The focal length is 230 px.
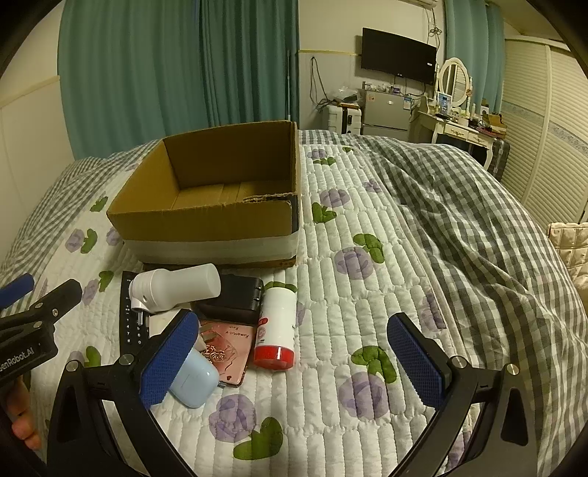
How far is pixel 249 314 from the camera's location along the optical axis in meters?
0.207

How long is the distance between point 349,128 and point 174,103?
1375 millimetres

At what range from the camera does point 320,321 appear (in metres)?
0.212

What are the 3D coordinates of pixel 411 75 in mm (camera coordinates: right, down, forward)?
(1071, -1553, 1412)

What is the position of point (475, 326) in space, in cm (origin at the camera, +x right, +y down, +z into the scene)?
(16.5, 7.3, 14.8)

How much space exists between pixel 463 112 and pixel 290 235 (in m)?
2.346

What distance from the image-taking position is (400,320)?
0.092 metres

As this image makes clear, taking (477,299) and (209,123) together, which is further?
(209,123)

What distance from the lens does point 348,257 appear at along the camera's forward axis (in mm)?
256

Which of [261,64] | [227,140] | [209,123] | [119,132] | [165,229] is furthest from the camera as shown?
[209,123]

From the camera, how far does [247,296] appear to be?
21.2 cm

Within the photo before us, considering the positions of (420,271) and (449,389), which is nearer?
(449,389)

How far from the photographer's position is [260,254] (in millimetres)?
246

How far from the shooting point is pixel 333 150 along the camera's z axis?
1.469 feet

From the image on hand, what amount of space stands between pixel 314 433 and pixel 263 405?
49 millimetres

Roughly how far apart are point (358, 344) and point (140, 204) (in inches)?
12.30

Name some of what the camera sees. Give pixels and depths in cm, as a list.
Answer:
- light blue earbud case (191, 378): 14.6 cm
- pink phone (230, 345): 19.3 cm
- black case (235, 299): 20.9 cm
- grey checked duvet (477, 239): 19.9 cm
- black remote (131, 315): 18.2 cm
- red cap (273, 357): 17.1 cm

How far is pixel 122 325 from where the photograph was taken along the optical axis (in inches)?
6.66
